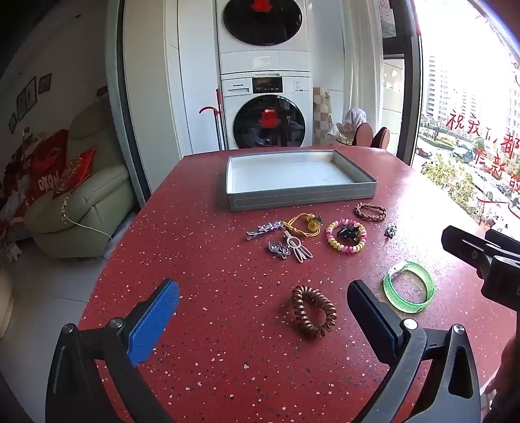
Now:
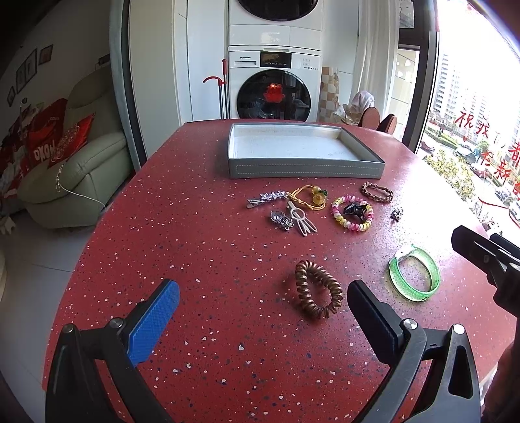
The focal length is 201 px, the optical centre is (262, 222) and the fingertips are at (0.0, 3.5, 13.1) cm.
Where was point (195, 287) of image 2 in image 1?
[203, 315]
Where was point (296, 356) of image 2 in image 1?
[296, 371]
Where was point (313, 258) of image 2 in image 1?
[309, 283]
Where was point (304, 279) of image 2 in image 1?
[300, 303]
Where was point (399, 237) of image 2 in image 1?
[393, 253]
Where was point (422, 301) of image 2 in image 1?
[417, 312]
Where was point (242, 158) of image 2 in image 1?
[240, 193]
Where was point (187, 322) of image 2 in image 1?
[196, 346]
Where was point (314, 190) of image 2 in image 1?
[309, 217]
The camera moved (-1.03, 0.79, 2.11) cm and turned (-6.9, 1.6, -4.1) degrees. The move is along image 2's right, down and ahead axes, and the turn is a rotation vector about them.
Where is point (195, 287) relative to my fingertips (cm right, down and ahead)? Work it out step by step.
Match in image 1: (203, 315)
Lens distortion: too large to triangulate
Depth by eye ≈ 18.1 cm
Right of the camera ≈ -6.5 cm
Down from the camera ≈ 6.4 cm
From the fingertips = (right, down, depth) − fingertips = (-6.5, 6.4, 18.1) − (0.0, 3.5, 13.1) = (-6.5, 2.9, 5.0) cm
If I closed now, would that point be between the fingertips? no
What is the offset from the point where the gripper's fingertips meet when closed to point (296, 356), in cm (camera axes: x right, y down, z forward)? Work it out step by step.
Match in image 1: (296, 371)
Lens distortion: too large to triangulate
Depth by eye ≈ 13.6 cm
Right of the camera ≈ 2.8 cm
Down from the camera ≈ 10.9 cm
From the fingertips = (right, down, depth) − fingertips = (2.8, 10.9, 13.6) − (0.0, 3.5, 13.1) = (2.8, 7.4, 0.5) cm
If I closed now, would that point be between the fingertips? no
